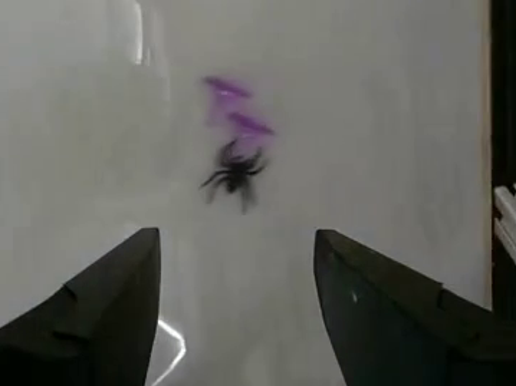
How far away from the viewer does the black spider at <233, 175> sit? 22.5 cm
